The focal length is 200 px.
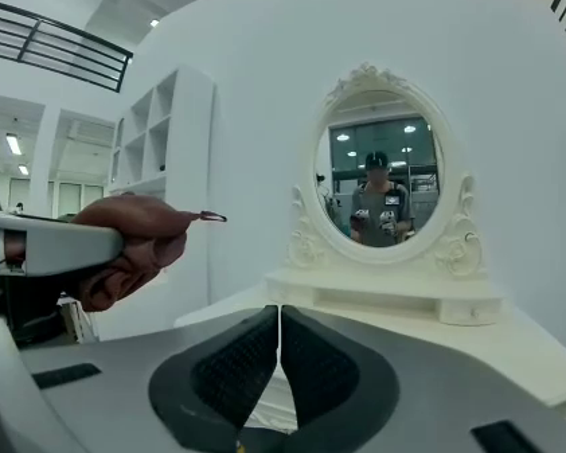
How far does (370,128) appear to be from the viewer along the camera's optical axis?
2.197 ft

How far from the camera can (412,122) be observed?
1.946ft

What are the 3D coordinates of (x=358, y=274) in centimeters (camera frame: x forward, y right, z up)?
(67.8, 25.9, -17.0)

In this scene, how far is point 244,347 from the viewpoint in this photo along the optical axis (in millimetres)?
80

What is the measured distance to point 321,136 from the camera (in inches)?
29.59

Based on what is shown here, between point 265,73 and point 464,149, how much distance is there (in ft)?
3.127

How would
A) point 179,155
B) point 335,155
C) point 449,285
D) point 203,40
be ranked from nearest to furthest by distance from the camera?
point 449,285, point 335,155, point 179,155, point 203,40

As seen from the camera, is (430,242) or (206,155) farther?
(206,155)

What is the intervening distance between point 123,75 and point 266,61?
3.223 metres

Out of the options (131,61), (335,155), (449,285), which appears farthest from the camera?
(131,61)

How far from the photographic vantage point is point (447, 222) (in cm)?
52.6

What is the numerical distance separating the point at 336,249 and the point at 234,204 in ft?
1.807

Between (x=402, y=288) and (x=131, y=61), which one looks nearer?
(x=402, y=288)

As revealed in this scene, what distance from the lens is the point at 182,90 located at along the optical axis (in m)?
0.878

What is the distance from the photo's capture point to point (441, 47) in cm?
47.6

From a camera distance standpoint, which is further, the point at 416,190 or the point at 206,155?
the point at 206,155

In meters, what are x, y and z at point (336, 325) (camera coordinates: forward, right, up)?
(0.088, 0.025, -0.046)

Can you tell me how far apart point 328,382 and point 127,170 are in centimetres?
171.2

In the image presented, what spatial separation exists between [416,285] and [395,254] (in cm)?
11.6

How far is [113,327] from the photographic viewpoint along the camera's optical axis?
652 millimetres

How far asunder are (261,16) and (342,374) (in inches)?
62.83

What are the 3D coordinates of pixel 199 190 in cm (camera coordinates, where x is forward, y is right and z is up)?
(103.8, -45.1, 19.1)

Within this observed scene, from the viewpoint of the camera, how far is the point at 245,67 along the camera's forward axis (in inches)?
37.32
